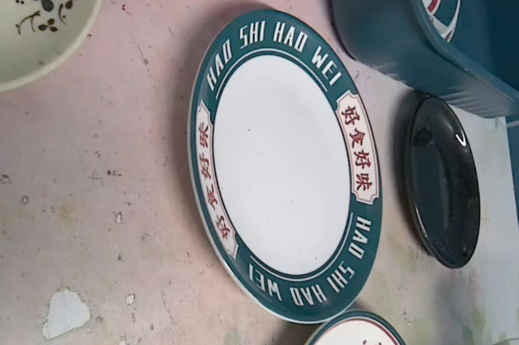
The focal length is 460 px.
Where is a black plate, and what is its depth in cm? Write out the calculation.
Position in the image: (442, 191)
Endpoints: (433, 97), (447, 265)
Size in the image = sqrt((447 - 433)^2 + (265 - 97)^2) = 169 px
Actual size ≈ 14.7 cm
Depth = focal length * actual size / size in the image = 460 * 14.7 / 169 = 40.0 cm
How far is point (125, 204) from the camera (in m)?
0.22
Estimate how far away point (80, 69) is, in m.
0.21
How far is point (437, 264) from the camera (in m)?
0.44
